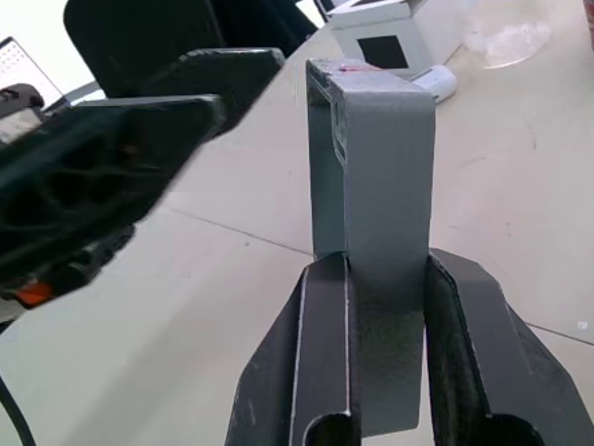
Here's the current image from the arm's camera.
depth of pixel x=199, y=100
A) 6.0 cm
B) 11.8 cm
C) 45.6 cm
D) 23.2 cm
B)
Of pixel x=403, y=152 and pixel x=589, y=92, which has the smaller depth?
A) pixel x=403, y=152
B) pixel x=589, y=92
A)
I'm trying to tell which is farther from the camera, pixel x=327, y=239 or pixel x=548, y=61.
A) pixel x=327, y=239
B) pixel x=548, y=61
B)
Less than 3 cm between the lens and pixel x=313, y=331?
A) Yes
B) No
B)
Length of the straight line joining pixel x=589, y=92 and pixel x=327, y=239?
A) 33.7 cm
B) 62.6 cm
A)
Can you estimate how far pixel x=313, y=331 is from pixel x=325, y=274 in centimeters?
1.8 cm
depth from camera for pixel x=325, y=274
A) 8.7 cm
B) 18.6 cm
A)
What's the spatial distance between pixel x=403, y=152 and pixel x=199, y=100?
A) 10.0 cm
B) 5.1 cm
B)
